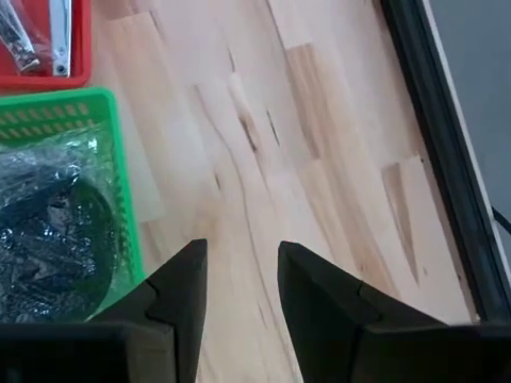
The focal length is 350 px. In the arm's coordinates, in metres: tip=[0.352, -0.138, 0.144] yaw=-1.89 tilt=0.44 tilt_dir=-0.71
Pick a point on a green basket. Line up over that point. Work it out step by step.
Green basket: at (16, 120)
Where the gripper would land: (188, 226)
Offset right in the image ~ -0.107 m
Offset up in the image ~ 0.065 m
Image right, in the arm's axes = (cos(yaw), sin(yaw)) = (cos(-1.89), sin(-1.89)) = (-0.314, -0.949)
Image up, in the arm's axes = (-sin(yaw), cos(yaw)) = (0.949, -0.314)
Move = offset right * image right + offset up * image up = -0.107 * (-0.314, -0.949) + 0.065 * (0.949, -0.314) = (0.095, 0.081) m
Goal = tip + move = (0.352, -0.138) + (0.095, 0.081) = (0.447, -0.057) m
Length of the move = sqrt(0.095**2 + 0.081**2) = 0.125 m
Lined up before the move (within 0.02 m)? 0.125 >= 0.02, so no
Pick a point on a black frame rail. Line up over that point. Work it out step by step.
Black frame rail: at (497, 312)
Where the gripper would land: (188, 226)
Offset right in the image ~ 0.263 m
Offset up in the image ~ -0.075 m
Image right, in the arm's axes = (cos(yaw), sin(yaw)) = (cos(-1.89), sin(-1.89)) = (-0.314, -0.949)
Image up, in the arm's axes = (-sin(yaw), cos(yaw)) = (0.949, -0.314)
Move = offset right * image right + offset up * image up = 0.263 * (-0.314, -0.949) + (-0.075) * (0.949, -0.314) = (-0.154, -0.226) m
Goal = tip + move = (0.352, -0.138) + (-0.154, -0.226) = (0.198, -0.364) m
Length of the move = sqrt((-0.154)**2 + (-0.226)**2) = 0.273 m
Lined up before the move (within 0.02 m)? 0.273 >= 0.02, so no
